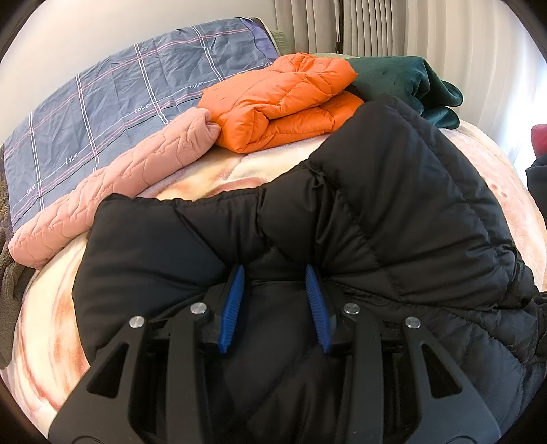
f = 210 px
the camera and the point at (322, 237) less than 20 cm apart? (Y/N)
Y
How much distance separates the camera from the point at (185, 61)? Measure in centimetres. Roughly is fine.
Maybe 69 cm.
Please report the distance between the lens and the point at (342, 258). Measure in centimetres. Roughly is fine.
10 cm or so.
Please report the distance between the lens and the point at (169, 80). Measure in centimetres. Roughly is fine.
The camera is 67 cm from the point at (169, 80).
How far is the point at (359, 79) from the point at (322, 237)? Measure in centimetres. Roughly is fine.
About 31 cm, straight-line.
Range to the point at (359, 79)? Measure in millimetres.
The point at (359, 79) sits about 270 mm away.
